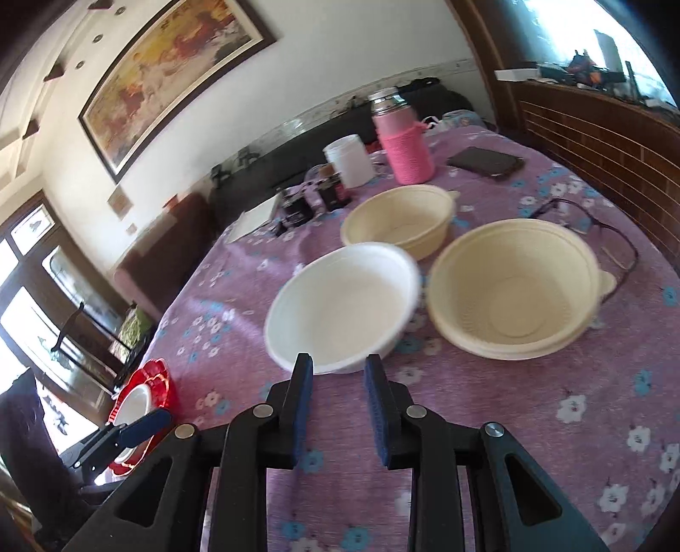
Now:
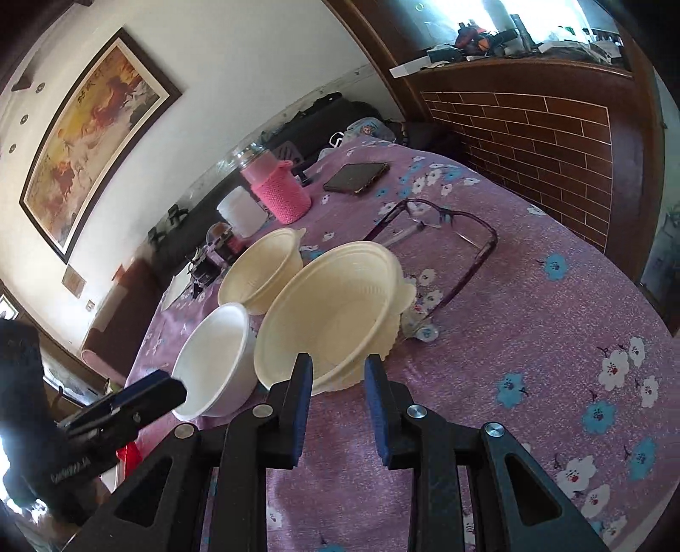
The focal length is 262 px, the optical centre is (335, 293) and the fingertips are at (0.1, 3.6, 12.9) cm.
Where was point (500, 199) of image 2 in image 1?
[631, 227]
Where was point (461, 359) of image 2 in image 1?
[612, 350]
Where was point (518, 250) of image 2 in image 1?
[647, 274]
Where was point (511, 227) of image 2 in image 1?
[643, 254]
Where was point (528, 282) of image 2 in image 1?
[651, 302]
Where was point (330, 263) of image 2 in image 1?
[506, 232]
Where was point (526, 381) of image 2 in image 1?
[651, 378]
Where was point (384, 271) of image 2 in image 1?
[574, 254]
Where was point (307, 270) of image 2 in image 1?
[482, 231]
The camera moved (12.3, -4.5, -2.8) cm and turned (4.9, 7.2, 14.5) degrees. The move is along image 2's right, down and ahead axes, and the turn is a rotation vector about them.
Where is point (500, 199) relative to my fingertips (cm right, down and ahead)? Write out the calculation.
In image 1: (631, 227)
Lens distortion: too large to triangulate
Depth by eye ~ 21.2 cm
Right of the camera ~ 16.5 cm
Down from the camera ~ -9.4 cm
Offset = (right, down, depth) - fingertips = (16.5, -9.4, 21.2) - (0.1, 3.6, 12.9) = (16.4, -13.0, 8.3) cm
Between the fingers? no
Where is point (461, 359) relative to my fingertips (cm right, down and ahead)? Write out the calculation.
In image 1: (612, 350)
Lens distortion: too large to triangulate
Depth by eye ~ 16.7 cm
Right of the camera ~ 9.0 cm
Down from the camera ~ 4.7 cm
Offset = (right, down, depth) - fingertips = (9.0, 4.7, 16.7) - (0.1, 3.6, 12.9) = (8.9, 1.1, 3.8) cm
Between the fingers? no
